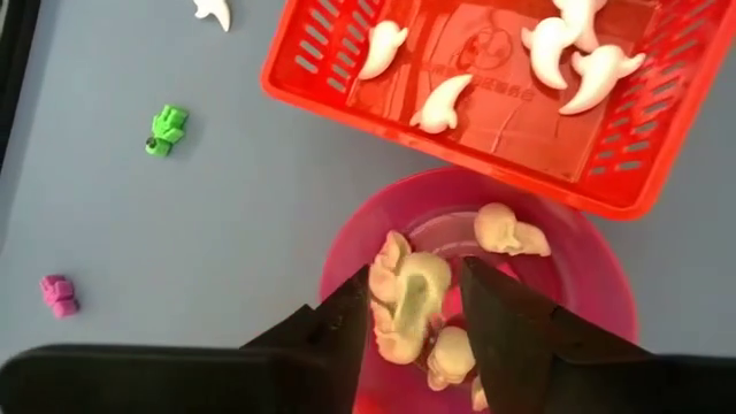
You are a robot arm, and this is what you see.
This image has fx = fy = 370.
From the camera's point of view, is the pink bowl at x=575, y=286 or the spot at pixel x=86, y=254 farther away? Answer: The spot at pixel x=86, y=254
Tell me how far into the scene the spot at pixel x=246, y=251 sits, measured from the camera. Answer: 9.3 inches
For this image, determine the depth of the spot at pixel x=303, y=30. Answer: 6.5 inches
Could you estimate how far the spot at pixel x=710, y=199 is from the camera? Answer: 6.3 inches
